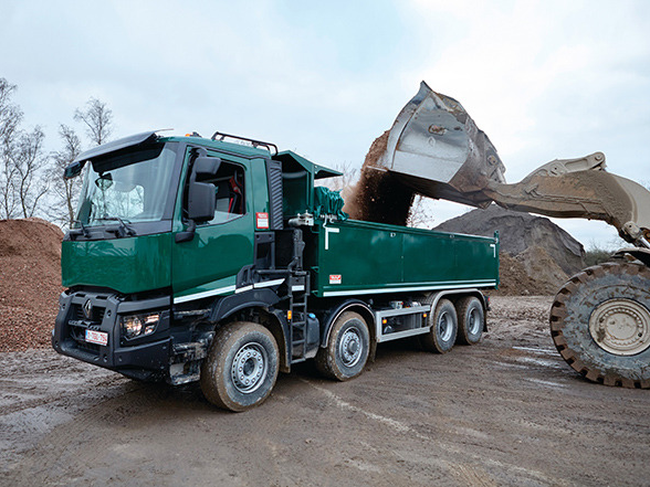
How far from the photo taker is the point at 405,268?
7.55m

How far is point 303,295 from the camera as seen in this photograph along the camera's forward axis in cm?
594

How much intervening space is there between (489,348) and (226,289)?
21.0ft

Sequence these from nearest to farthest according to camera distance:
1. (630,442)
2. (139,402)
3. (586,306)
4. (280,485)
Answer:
(280,485) < (630,442) < (139,402) < (586,306)

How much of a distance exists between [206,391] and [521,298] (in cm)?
1971

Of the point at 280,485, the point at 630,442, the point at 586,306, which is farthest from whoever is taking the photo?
the point at 586,306

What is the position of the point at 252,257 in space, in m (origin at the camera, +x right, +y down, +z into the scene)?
(-0.85, 0.17, 5.28)

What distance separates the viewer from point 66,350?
477 centimetres

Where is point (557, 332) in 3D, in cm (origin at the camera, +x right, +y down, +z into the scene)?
(333, 128, 649)

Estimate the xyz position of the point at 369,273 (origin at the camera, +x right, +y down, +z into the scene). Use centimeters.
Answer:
(68, 45, 683)

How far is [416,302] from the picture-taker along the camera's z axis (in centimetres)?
811

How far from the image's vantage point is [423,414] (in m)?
5.06

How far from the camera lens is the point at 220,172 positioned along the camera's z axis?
524 centimetres

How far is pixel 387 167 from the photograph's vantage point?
25.4 feet

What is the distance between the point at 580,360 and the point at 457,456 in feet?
11.2

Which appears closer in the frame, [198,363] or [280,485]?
[280,485]

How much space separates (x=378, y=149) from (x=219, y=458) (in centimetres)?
620

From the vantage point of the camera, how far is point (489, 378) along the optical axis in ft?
22.0

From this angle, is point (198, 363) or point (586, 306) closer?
point (198, 363)

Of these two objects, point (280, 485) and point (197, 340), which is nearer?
point (280, 485)

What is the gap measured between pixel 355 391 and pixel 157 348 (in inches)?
109

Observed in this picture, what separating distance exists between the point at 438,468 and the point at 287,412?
1948 mm

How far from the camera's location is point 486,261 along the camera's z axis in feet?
32.8
